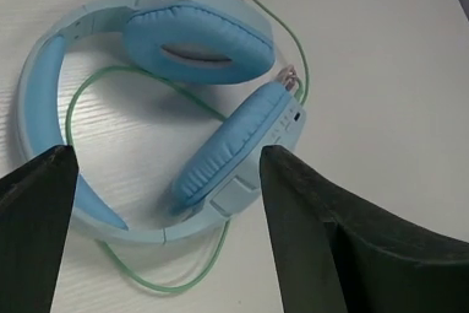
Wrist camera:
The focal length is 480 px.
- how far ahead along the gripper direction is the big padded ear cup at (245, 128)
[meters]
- 0.104 m.
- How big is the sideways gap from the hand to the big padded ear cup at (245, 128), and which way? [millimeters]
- Probably 46 mm to the right.
